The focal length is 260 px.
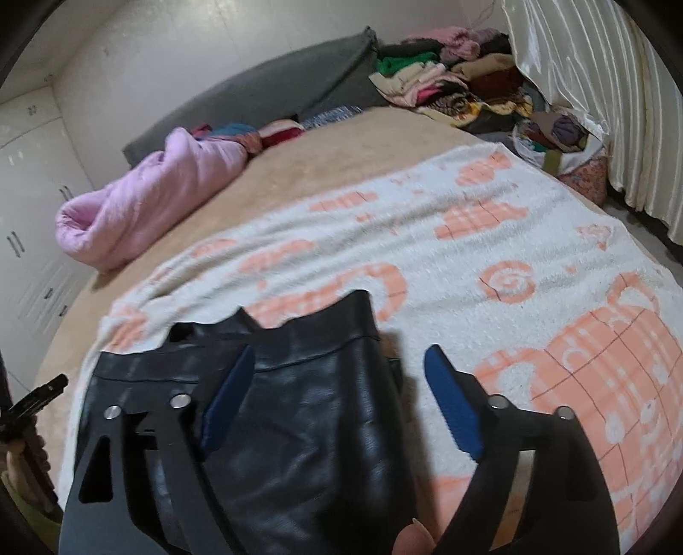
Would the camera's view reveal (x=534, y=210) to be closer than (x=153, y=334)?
Yes

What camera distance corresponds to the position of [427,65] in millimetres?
1005

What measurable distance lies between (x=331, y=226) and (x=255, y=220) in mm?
215

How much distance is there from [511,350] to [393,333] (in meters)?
0.113

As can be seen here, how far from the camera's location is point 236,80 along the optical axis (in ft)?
4.544

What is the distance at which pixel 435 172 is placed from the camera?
0.466m

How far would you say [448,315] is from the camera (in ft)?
0.768

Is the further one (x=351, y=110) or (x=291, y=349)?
(x=351, y=110)

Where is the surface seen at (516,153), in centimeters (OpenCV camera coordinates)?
(90.9, -64.5, 100.2)

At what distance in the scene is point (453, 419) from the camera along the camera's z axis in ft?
0.259

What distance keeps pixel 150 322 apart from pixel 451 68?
169.8 centimetres

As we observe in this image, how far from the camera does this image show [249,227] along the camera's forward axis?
515 millimetres

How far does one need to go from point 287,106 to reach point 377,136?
1078mm

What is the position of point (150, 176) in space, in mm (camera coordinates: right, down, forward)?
(-685, -375, 712)

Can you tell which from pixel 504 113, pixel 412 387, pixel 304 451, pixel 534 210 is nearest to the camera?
pixel 304 451

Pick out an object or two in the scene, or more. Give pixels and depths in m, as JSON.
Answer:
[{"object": "towel", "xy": [470, 256], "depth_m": 0.276}]

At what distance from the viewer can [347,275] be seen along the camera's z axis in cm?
32.6

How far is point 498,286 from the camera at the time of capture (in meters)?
0.233
